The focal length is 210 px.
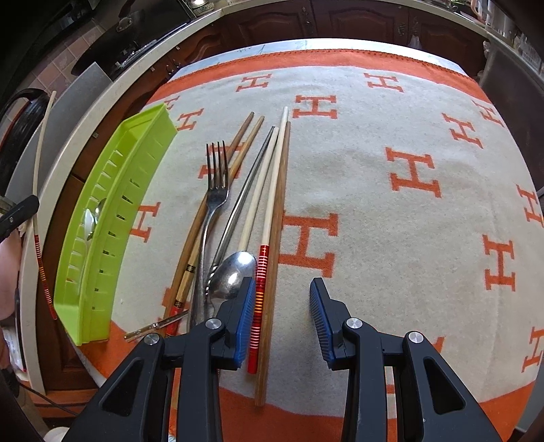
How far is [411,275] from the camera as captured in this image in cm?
12.0

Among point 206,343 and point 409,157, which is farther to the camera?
point 409,157

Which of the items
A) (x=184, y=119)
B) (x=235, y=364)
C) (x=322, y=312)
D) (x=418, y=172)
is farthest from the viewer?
(x=184, y=119)

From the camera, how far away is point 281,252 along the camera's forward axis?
146mm

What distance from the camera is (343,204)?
0.484ft

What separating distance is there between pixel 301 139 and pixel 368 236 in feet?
0.350

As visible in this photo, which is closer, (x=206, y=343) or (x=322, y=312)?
(x=206, y=343)

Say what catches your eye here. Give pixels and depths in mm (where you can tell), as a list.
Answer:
- tray [112, 211]: 162 mm
- metal spoon [235, 274]: 138 mm
- fork [214, 184]: 175 mm
- pale red-ended chopstick [269, 204]: 158 mm
- held chopstick [37, 163]

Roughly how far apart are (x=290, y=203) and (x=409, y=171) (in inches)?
4.13

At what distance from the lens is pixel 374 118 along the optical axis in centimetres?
17.1

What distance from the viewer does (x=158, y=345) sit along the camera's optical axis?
0.061 metres

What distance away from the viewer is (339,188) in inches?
6.01

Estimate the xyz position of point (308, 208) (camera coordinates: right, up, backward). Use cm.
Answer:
(2.0, 1.8, -15.3)

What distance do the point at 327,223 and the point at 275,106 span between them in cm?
15.3

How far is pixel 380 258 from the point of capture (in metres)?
0.129

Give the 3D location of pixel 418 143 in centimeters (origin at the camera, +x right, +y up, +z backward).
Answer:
(12.8, 8.4, -15.1)

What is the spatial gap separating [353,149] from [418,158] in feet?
0.199

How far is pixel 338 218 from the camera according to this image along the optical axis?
0.475 ft
